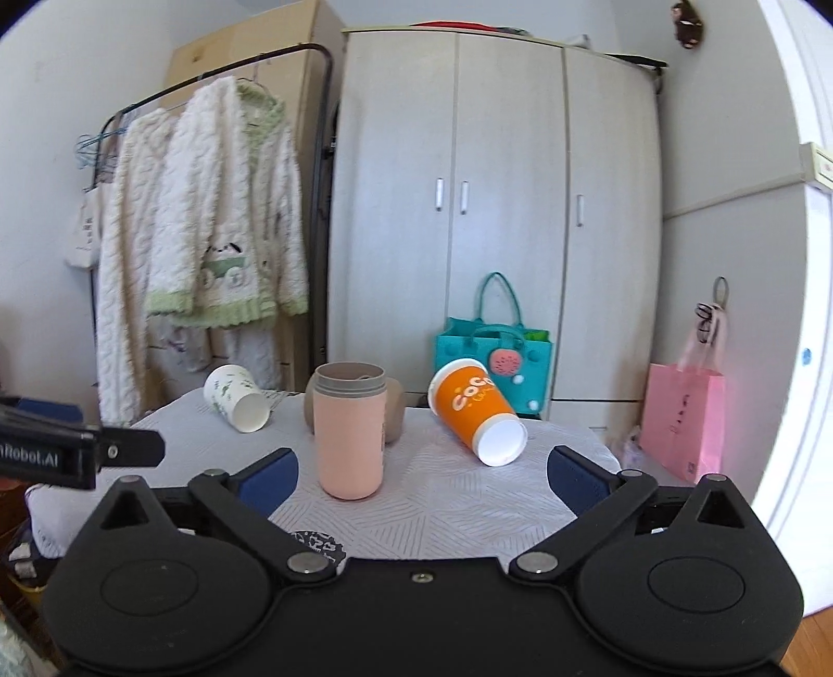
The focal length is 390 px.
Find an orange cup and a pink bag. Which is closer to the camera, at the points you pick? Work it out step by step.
Orange cup: pixel (464, 396), depth ≈ 44.2 cm
Pink bag: pixel (683, 417), depth ≈ 80.4 cm
Compare the depths: 44.2 < 80.4
Closer to the camera: orange cup
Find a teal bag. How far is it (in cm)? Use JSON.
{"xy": [516, 353], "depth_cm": 92.5}
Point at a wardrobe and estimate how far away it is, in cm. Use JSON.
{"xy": [484, 153], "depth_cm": 101.8}
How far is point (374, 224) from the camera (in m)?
1.078
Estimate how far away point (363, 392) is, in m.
0.298
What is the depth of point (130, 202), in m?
0.755
